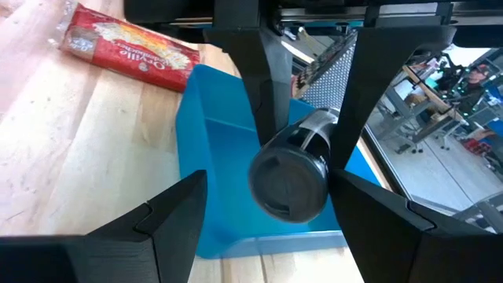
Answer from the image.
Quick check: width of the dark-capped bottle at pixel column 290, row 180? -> Best guess: 3.0 cm.
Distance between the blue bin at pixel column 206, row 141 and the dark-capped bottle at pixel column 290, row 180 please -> Around 10.7 cm, point to point.
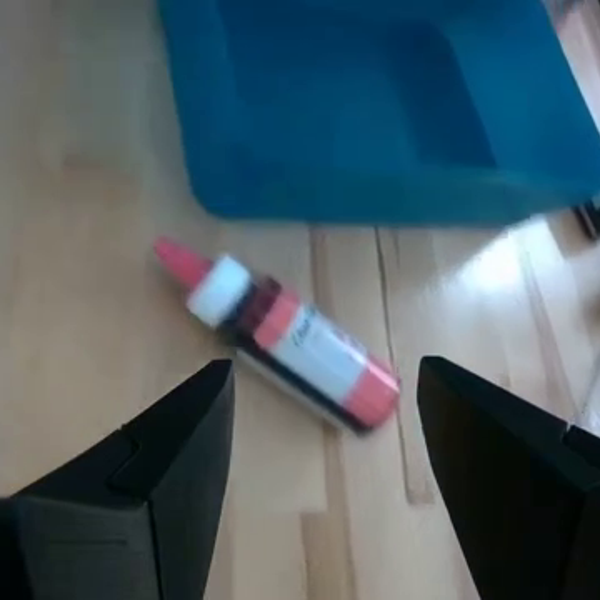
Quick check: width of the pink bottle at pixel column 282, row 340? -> Best guess: 3.0 cm.
